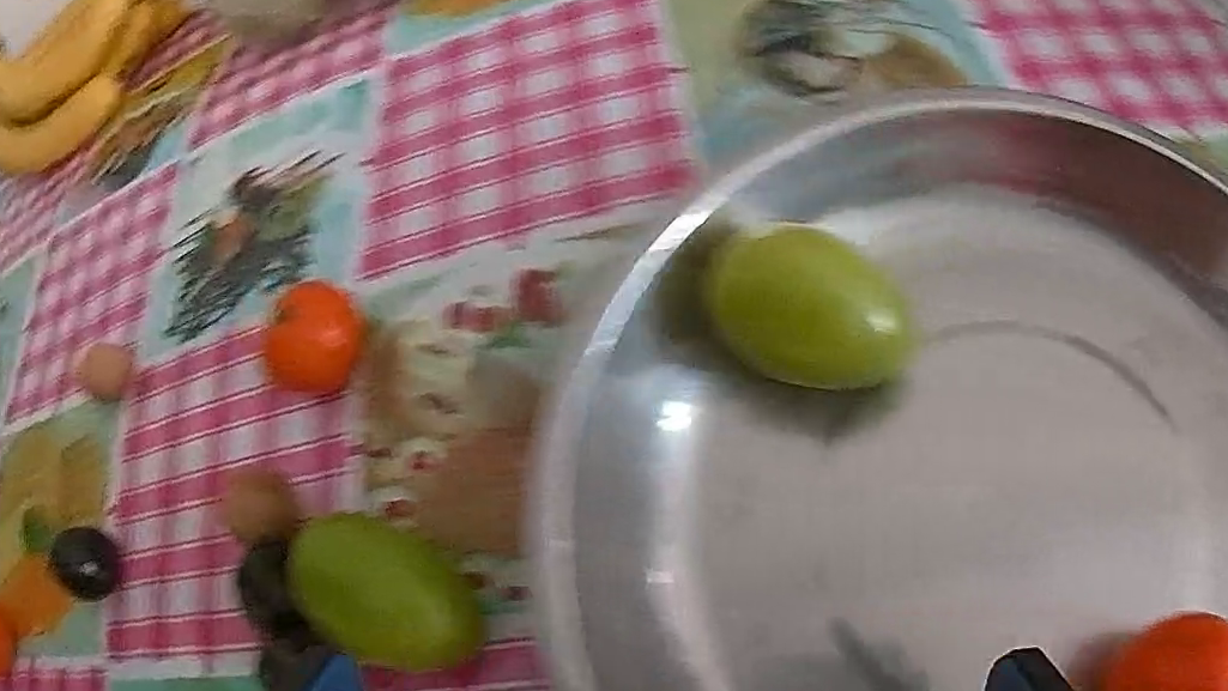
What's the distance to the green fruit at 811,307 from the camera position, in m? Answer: About 0.173 m from the camera.
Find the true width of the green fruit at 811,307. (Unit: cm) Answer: Around 5.4 cm across.
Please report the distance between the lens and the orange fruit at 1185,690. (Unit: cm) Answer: That's 12.2 cm.
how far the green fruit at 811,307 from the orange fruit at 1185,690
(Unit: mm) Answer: About 125 mm.
